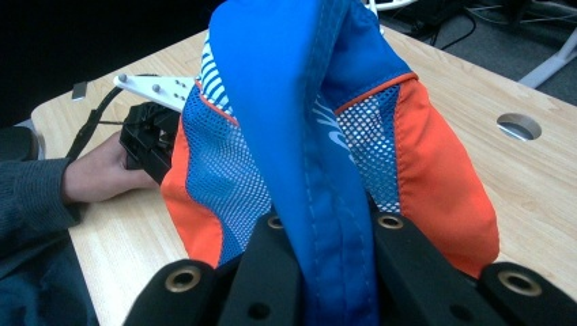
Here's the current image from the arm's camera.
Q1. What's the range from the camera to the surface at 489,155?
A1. Approximately 35.8 centimeters

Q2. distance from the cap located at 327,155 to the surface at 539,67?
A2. Approximately 180.0 centimeters

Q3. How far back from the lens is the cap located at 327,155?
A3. Approximately 7.9 centimeters

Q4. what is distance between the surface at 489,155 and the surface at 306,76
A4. Approximately 37.1 centimeters

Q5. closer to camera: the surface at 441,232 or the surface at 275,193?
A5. The surface at 275,193

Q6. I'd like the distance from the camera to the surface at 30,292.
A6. Approximately 33.5 centimeters

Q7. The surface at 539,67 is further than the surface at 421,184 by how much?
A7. Approximately 127.9 centimeters

